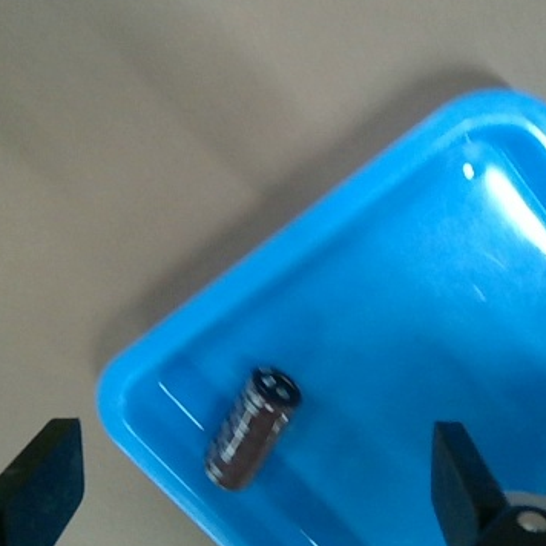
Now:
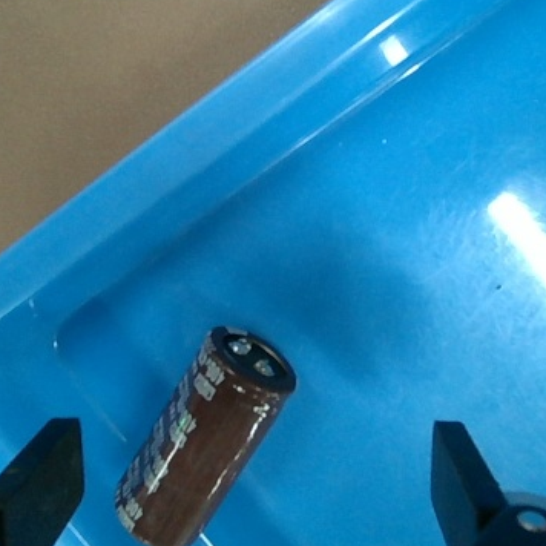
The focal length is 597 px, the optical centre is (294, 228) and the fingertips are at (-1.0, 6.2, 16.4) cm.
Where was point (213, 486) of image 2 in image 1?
[258, 457]
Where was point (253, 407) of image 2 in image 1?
[278, 416]
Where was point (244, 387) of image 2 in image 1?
[272, 406]
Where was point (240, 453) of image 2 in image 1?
[272, 439]
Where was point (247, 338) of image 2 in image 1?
[272, 374]
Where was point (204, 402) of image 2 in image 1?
[251, 415]
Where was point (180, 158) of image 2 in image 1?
[231, 294]
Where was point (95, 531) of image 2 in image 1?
[194, 482]
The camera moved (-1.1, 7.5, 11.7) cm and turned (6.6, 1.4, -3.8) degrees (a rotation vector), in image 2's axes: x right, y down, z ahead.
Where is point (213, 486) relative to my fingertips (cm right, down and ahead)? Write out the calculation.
Match in image 1: (258, 457)
Lens distortion: small
With the camera's turn undone = (258, 457) rotated by (-6.6, -1.4, 3.8) degrees = (223, 537)
Parallax in y = 537 - 486 = 51 px
Pixels from centre = 537 - 228 = 309 px
Depth = (focal length * move down - pixels from centre * move ahead) / parallax = (597 * 7.5 - 309 * 11.7) / 51 = (4477.5 - 3615.3) / 51 = 862.2 / 51 = 16.9 cm
Right of the camera = (x - centre x) * depth / focal length = (213 - 294) * 16.9 / 597 = -2.3 cm
Down from the camera = (y - centre y) * depth / focal length = (486 - 228) * 16.9 / 597 = 7.3 cm
From the fingertips = (right, down, depth) - fingertips = (-2.3, 7.3, 16.9) - (-1.0, 6.2, 16.4) = (-1.3, 1.1, 0.5) cm
Between the fingers? maybe
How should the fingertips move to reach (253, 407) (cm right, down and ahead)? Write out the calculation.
Match in image 1: (278, 416)
Lens distortion: small
With the camera's turn undone = (278, 416) rotated by (-6.6, -1.4, 3.8) degrees = (247, 493)
Parallax in y = 493 - 407 = 86 px
Pixels from centre = 493 - 228 = 265 px
Depth = (focal length * move down - pixels from centre * move ahead) / parallax = (597 * 7.5 - 265 * 11.7) / 86 = (4477.5 - 3100.5) / 86 = 1377 / 86 = 16.0 cm
Right of the camera = (x - centre x) * depth / focal length = (253 - 294) * 16.0 / 597 = -1.1 cm
Down from the camera = (y - centre y) * depth / focal length = (407 - 228) * 16.0 / 597 = 4.8 cm
From the fingertips = (right, down, depth) - fingertips = (-1.1, 4.8, 16.0) - (-1.0, 6.2, 16.4) = (-0.1, -1.4, -0.4) cm
Between the fingers? maybe
